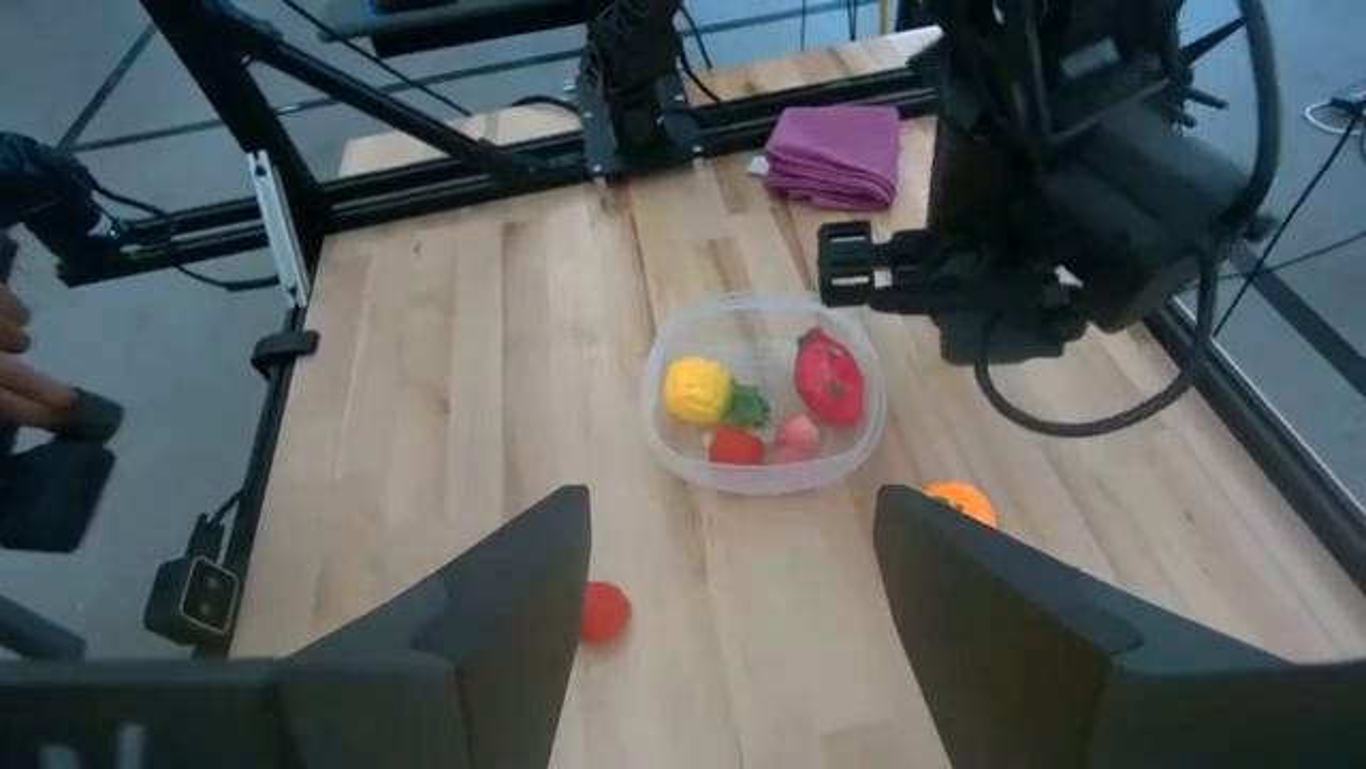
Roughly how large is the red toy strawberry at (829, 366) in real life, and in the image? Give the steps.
Real span: about 6.4 cm
Opposite edges: (829, 336), (829, 421)
Span in the image = 421 - 336 = 85 px
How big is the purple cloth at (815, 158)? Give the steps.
Real span: about 12.5 cm
Opposite edges: (769, 158), (897, 158)
Span in the image = 897 - 769 = 128 px
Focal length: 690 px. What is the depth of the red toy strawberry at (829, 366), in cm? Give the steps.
Depth = focal length * real span / span in the image = 690 * 6.4 / 85 = 52.0 cm
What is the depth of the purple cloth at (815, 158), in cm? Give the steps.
Depth = focal length * real span / span in the image = 690 * 12.5 / 128 = 67.4 cm
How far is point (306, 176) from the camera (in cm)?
71.0
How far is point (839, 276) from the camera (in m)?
0.417
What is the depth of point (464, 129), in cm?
84.5
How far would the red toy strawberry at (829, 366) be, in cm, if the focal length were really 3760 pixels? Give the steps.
Depth = focal length * real span / span in the image = 3760 * 6.4 / 85 = 283.1 cm
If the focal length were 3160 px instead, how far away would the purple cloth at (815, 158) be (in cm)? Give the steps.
Depth = focal length * real span / span in the image = 3160 * 12.5 / 128 = 308.6 cm
